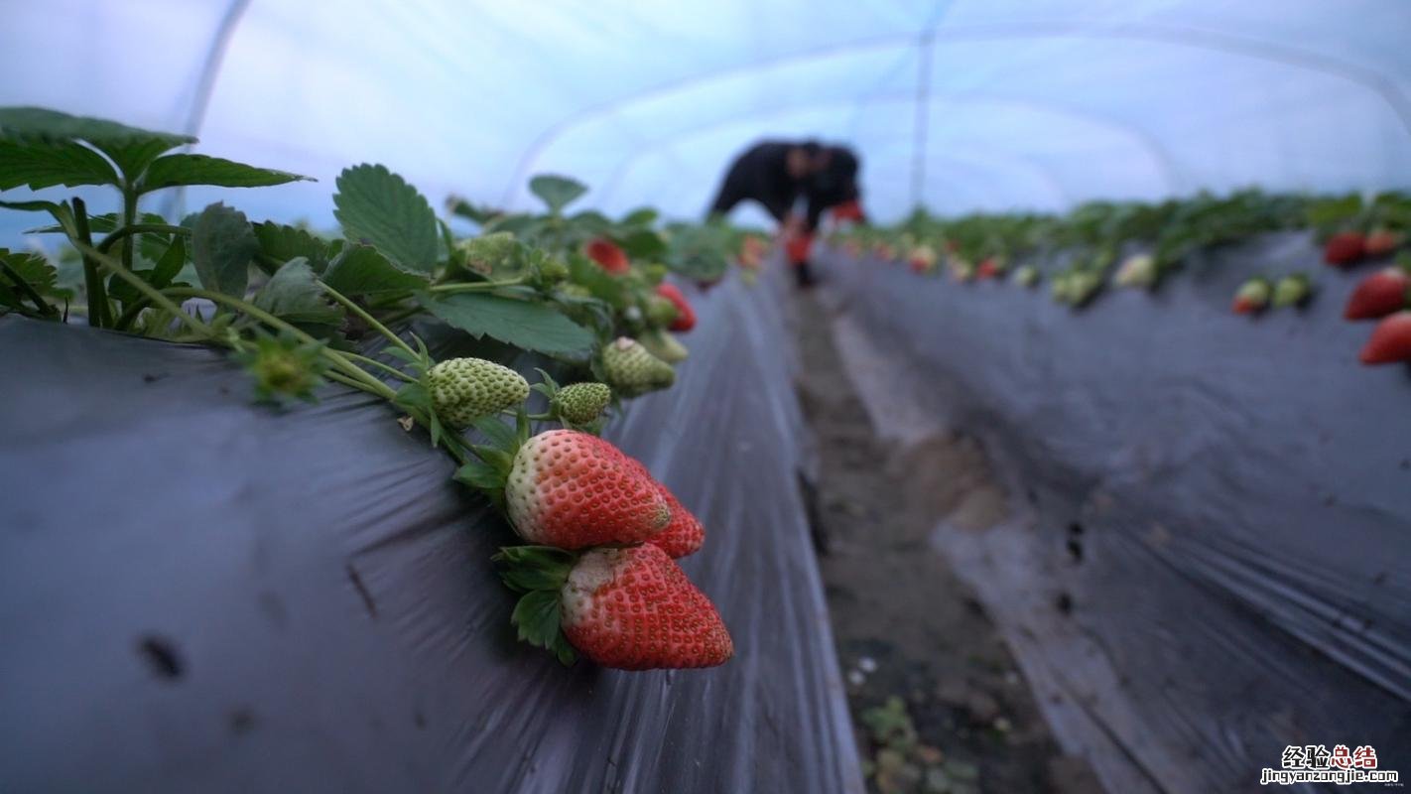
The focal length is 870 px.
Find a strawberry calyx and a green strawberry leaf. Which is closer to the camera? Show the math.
Strawberry calyx: pixel (538, 594), depth ≈ 19.8 cm
Green strawberry leaf: pixel (510, 322), depth ≈ 25.0 cm
Comparison: 19.8 < 25.0
Closer: strawberry calyx
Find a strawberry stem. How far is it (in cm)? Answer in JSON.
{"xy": [364, 317], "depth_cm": 20.3}
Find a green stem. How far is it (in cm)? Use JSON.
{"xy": [287, 329], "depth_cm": 18.1}
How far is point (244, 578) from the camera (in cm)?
14.9
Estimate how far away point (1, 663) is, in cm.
12.8
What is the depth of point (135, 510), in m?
0.148
